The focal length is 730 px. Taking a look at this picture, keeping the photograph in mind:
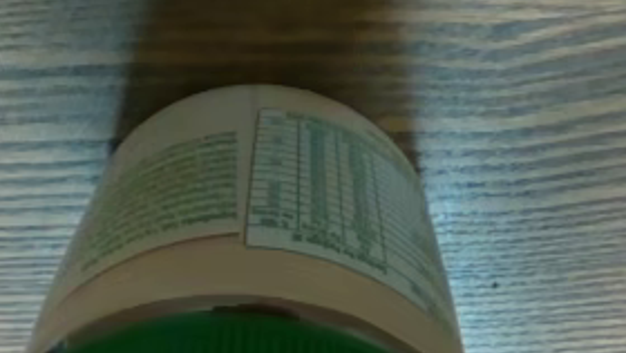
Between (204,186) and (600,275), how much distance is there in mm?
100

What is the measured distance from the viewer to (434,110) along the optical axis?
0.140 meters

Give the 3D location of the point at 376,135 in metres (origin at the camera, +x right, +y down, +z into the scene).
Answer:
(0.012, -0.008, 0.134)

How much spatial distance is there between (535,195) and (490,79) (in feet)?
0.096

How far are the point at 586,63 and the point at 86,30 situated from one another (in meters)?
0.092

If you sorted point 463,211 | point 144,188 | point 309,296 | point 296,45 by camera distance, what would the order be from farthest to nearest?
point 463,211
point 296,45
point 144,188
point 309,296

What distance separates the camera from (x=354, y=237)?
100 mm

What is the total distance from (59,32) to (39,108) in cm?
1.7

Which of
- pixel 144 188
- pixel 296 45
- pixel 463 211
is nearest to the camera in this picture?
pixel 144 188

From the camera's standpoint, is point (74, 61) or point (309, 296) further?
point (74, 61)

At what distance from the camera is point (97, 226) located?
0.364 ft

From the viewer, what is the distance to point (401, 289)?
0.319 feet

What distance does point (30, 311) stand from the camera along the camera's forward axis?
0.556ft

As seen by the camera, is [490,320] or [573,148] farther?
[490,320]

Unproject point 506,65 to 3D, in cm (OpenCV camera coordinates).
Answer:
(3.6, -2.1, 13.5)

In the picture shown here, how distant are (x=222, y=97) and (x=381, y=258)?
47mm

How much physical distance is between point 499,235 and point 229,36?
7.2cm

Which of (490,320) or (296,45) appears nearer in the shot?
(296,45)

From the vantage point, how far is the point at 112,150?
0.473 ft

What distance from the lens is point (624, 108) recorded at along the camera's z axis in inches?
5.52

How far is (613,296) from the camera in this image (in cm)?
16.7

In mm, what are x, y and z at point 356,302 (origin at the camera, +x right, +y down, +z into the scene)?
(5, 15, 89)

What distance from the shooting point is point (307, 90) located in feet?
0.450
